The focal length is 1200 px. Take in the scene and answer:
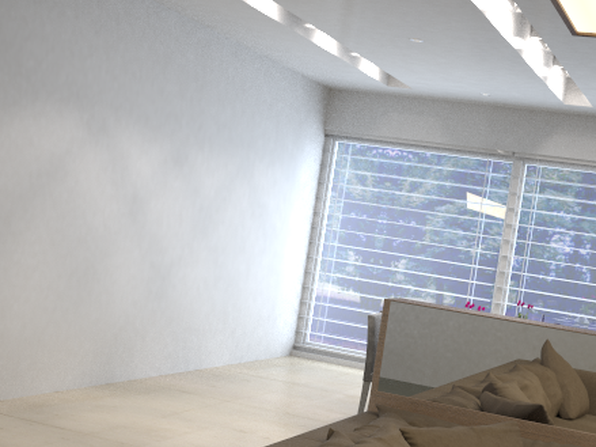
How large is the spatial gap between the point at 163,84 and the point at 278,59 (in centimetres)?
183

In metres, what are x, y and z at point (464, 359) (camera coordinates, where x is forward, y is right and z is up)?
(4.11, 0.57, -0.46)

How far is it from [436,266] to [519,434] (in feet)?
23.7

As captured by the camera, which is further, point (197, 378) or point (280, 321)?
point (280, 321)

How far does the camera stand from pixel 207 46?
8.53m

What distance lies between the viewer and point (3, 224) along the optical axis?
253 inches

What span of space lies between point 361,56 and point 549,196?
2.60m

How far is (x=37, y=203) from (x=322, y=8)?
6.64ft

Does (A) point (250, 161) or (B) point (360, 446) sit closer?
(B) point (360, 446)

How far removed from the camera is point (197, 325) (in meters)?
9.07

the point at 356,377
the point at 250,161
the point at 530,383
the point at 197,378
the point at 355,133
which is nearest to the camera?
the point at 530,383

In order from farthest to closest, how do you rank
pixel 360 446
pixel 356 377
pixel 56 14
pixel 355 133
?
pixel 355 133
pixel 356 377
pixel 56 14
pixel 360 446

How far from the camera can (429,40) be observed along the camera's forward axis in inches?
302

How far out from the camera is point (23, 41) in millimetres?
6373

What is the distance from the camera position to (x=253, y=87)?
30.9ft

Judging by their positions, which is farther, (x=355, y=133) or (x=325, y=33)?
(x=355, y=133)

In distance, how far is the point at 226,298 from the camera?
952 centimetres

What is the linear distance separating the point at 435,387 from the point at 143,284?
4.26 metres

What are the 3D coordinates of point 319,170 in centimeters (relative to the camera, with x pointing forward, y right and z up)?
(1121, 20, 49)

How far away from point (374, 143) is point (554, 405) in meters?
7.25

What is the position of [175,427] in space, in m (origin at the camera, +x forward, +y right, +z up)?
(6.68, -0.68, -1.13)

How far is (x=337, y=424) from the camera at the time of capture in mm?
3730

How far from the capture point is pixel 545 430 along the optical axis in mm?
4010
